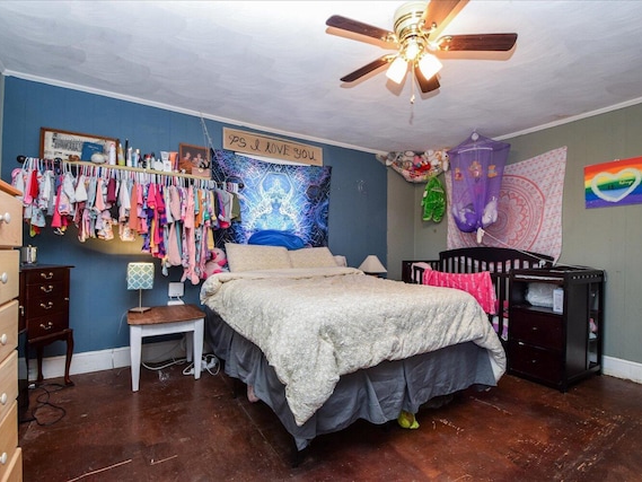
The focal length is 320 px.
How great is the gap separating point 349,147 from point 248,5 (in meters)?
2.54

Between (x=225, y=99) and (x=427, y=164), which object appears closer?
(x=225, y=99)

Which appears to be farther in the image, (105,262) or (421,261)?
(421,261)

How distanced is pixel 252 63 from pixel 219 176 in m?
1.27

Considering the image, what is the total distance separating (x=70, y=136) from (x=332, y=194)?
2622mm

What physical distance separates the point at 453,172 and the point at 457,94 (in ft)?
3.38

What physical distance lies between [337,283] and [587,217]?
8.12 ft

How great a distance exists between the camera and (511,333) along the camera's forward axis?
2909 mm

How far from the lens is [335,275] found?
3.02 metres

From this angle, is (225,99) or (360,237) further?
(360,237)

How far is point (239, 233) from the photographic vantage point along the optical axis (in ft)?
11.0

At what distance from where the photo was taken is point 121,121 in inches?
111

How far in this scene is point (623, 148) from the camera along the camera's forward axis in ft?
9.45

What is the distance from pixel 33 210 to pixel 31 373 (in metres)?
1.26

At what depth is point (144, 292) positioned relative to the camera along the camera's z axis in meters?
2.93

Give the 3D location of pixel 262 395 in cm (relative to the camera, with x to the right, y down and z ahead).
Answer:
(-34, 88, 184)

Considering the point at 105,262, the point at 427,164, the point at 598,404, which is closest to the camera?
the point at 598,404

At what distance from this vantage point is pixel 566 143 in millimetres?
3226

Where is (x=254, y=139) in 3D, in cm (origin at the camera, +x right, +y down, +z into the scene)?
(-72, -109, 347)

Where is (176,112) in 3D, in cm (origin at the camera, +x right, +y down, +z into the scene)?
(-139, -124, 309)

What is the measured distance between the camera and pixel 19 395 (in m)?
2.01

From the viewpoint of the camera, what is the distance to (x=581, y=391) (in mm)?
2558

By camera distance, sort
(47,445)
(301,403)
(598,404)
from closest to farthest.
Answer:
(301,403) < (47,445) < (598,404)
